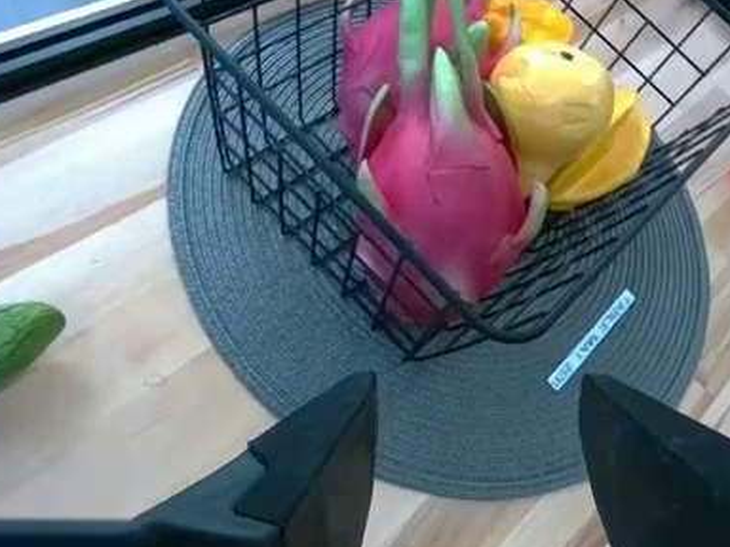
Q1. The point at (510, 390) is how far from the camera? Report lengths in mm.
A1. That's 348 millimetres.

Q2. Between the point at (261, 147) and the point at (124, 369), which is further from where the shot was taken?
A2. The point at (261, 147) is deeper.

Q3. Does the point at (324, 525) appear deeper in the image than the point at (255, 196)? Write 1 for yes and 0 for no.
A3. 0

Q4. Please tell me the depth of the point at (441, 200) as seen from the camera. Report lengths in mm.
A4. About 281 millimetres.

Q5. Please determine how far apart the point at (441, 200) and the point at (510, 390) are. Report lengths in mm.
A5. 131 millimetres or so.

